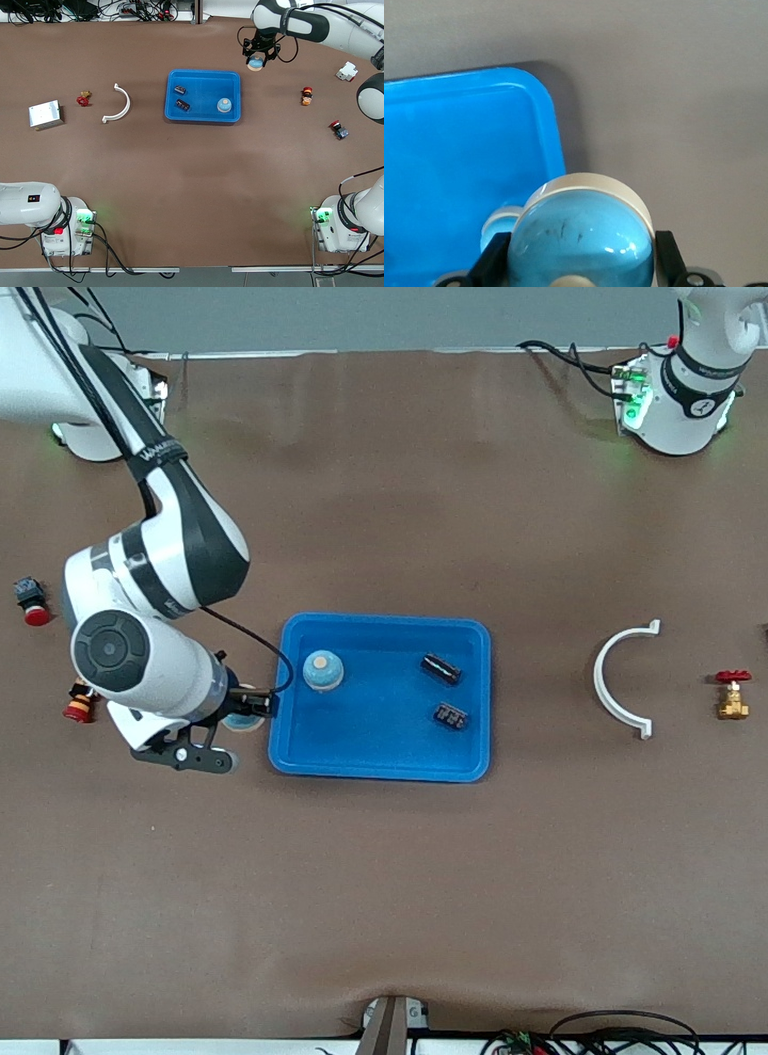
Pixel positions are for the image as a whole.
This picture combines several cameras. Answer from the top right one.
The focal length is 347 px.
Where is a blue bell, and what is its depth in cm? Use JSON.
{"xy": [581, 261], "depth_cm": 11.9}
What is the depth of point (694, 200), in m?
0.33
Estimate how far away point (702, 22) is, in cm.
28.1
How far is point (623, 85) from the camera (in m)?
0.30
